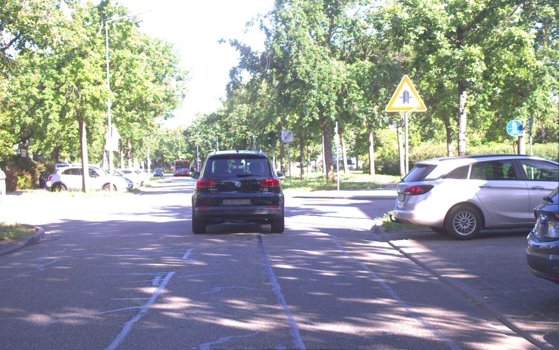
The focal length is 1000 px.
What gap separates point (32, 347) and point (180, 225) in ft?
48.1

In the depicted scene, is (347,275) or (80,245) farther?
(80,245)

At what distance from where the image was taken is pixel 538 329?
895cm

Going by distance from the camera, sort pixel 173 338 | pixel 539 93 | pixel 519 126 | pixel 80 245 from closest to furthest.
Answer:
pixel 173 338
pixel 80 245
pixel 519 126
pixel 539 93

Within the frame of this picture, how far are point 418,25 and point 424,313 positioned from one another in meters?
10.6

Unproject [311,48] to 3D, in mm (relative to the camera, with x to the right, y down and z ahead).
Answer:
(1561, -5700, 46620)

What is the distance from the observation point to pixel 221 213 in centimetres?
1879

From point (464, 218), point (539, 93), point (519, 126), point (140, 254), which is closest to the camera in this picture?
point (140, 254)

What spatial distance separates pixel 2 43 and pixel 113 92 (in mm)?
25294

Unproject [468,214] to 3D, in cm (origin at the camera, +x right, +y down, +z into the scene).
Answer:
(336, 75, 1755)

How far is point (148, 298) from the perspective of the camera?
10997 millimetres

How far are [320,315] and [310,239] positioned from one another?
8.84 metres

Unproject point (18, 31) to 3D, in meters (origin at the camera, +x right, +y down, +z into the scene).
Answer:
(-5.56, -2.98, 21.37)

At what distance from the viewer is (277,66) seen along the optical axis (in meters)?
49.7

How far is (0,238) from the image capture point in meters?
20.6

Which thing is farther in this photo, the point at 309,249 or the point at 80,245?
the point at 80,245

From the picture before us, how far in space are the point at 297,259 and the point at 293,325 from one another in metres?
5.81

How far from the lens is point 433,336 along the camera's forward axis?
346 inches

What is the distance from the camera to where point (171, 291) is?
450 inches

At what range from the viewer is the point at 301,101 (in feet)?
160

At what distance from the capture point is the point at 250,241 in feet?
59.4

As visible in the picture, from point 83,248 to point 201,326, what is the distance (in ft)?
31.9

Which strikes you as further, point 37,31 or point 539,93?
point 539,93
